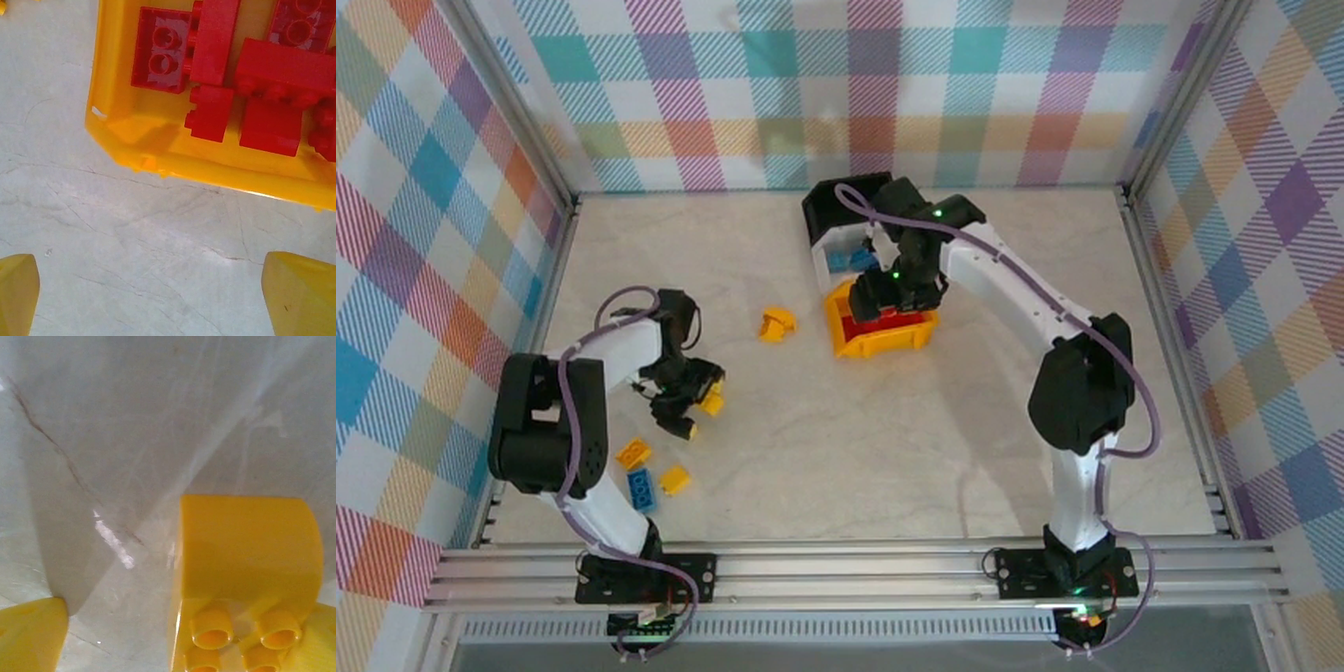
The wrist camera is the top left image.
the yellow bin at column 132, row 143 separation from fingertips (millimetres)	87
